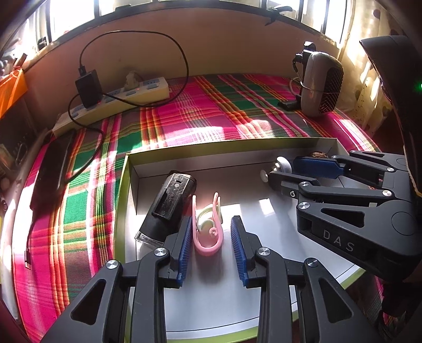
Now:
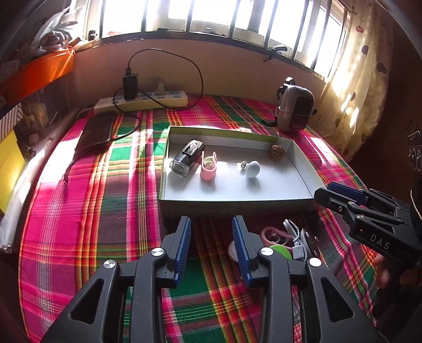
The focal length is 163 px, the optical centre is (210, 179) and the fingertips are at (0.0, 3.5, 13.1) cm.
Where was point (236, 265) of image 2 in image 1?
out of view
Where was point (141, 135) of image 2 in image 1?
[100, 165]
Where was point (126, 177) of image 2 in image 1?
[85, 255]
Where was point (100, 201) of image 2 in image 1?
[65, 294]
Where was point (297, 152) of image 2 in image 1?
[343, 155]
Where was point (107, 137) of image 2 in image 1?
[58, 181]
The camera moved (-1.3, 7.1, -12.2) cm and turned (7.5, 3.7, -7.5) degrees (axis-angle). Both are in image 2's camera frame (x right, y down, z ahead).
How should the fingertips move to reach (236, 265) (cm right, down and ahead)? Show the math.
Match in image 1: out of view, so can't triangulate
Depth by eye ≈ 15.3 cm
Right of the camera ≈ 2.7 cm
Down from the camera ≈ 9.1 cm
From the fingertips = (right, down, depth) − fingertips = (2.7, 9.1, 15.3) − (0.0, 3.5, 13.1) = (2.7, 5.6, 2.2) cm
Between the fingers? no
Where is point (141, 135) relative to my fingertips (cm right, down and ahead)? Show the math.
Match in image 1: (100, 165)
Lens distortion: too large to triangulate
Depth by eye ≈ 28.4 cm
Right of the camera ≈ -13.4 cm
Down from the camera ≈ -8.5 cm
From the fingertips = (right, down, depth) − fingertips = (-13.4, -8.5, 28.4) − (0.0, 3.5, 13.1) = (-13.4, -12.0, 15.3) cm
Between the fingers? no
